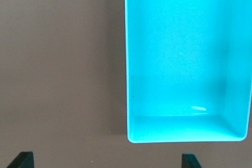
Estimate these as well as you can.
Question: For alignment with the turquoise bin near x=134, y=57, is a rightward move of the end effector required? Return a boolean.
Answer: True

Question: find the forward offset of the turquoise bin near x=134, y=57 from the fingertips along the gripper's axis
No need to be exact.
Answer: 0.41 metres

